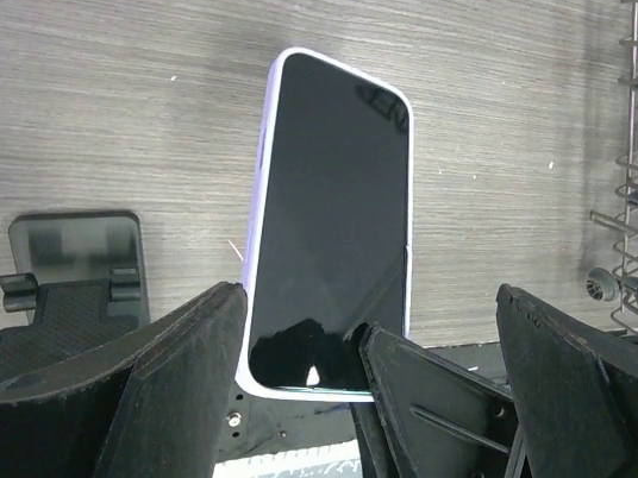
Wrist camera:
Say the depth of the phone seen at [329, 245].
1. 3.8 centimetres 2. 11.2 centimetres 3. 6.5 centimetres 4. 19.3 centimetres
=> 4
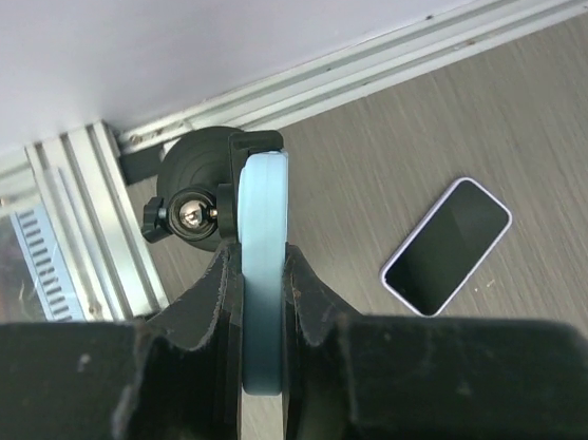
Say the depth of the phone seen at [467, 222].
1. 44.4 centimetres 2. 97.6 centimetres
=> 1
